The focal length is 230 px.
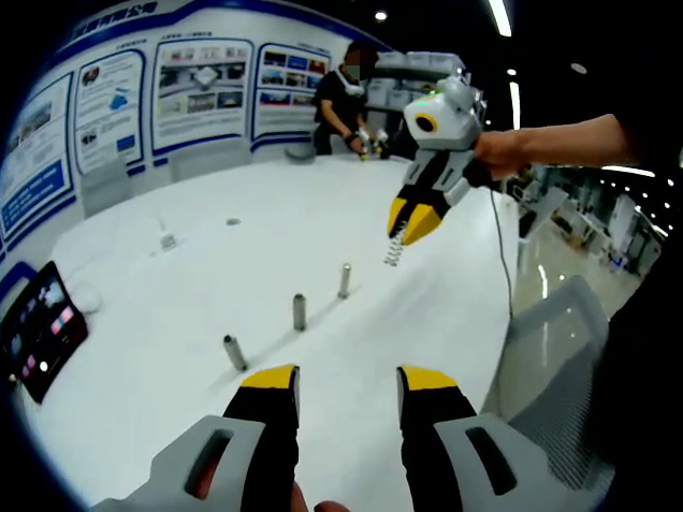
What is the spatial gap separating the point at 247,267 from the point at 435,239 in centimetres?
43.7

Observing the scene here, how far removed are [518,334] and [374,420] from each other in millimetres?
290

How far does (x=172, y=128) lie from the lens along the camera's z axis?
1303 millimetres

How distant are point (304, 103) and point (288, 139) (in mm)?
469

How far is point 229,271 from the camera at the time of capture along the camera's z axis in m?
0.358

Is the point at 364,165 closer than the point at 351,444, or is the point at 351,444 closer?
the point at 351,444

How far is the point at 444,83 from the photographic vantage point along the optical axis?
0.177m

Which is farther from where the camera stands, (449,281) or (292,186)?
(292,186)

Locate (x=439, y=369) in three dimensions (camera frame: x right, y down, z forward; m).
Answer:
(0.125, 0.144, 0.244)

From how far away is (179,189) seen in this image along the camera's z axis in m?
0.701

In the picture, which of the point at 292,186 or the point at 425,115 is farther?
the point at 292,186

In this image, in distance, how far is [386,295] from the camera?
0.353 m

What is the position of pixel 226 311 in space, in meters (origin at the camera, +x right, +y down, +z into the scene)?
(-0.164, 0.078, 0.287)

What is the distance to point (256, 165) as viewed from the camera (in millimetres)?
1011

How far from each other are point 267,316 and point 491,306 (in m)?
0.383

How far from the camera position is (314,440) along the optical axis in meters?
0.166

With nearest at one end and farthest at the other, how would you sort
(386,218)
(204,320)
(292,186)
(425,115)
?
(425,115)
(204,320)
(386,218)
(292,186)

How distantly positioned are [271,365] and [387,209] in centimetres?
55.0

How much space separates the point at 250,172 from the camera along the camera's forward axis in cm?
90.8

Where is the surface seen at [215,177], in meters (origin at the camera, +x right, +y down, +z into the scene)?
(-0.538, -0.337, 0.826)

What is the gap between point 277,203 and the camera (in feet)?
2.023

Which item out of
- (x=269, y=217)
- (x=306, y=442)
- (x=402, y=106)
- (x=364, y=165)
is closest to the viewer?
(x=306, y=442)

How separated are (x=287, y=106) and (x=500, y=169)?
97.31 inches
